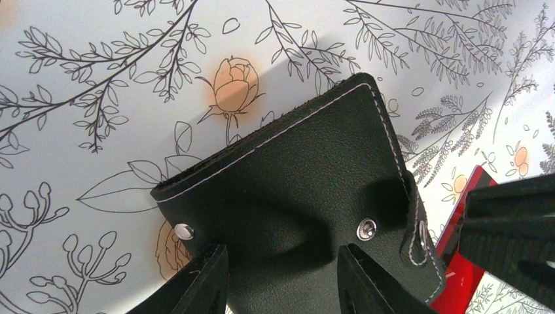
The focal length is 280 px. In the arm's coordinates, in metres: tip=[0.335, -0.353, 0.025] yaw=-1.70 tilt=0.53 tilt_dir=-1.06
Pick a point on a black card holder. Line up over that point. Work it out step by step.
Black card holder: at (276, 199)
Spot straight below the gripper: (279, 254)
Error right in the image ≈ -0.002 m
Error up in the image ≈ 0.020 m
Image right, in the arm's axes = (cos(yaw), sin(yaw)) = (cos(-1.70), sin(-1.70)) = (-0.129, -0.992)
Image up, in the arm's axes = (-sin(yaw), cos(yaw)) = (0.992, -0.129)
Move = error right × image right + error up × image up = -0.002 × (-0.129, -0.992) + 0.020 × (0.992, -0.129) = (0.020, -0.001) m
Target = tip + move = (0.335, -0.353) + (0.020, -0.001) = (0.355, -0.354) m
Distance to move = √(0.020² + (-0.001)²) = 0.02002 m
Lined up before the move (within 0.02 m)? 0.02002 ≥ 0.02, so no
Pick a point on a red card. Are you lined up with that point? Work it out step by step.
Red card: at (463, 275)
Spot straight below the gripper: (279, 254)
Error right in the image ≈ 0.126 m
Error up in the image ≈ -0.048 m
Image right, in the arm's axes = (cos(yaw), sin(yaw)) = (cos(-1.70), sin(-1.70)) = (-0.129, -0.992)
Image up, in the arm's axes = (-sin(yaw), cos(yaw)) = (0.992, -0.129)
Move = error right × image right + error up × image up = 0.126 × (-0.129, -0.992) + (-0.048) × (0.992, -0.129) = (-0.064, -0.119) m
Target = tip + move = (0.335, -0.353) + (-0.064, -0.119) = (0.271, -0.472) m
Distance to move = √((-0.064)² + (-0.119)²) = 0.135 m
Lined up (within 0.02 m)? 0.135 ≥ 0.02, so no
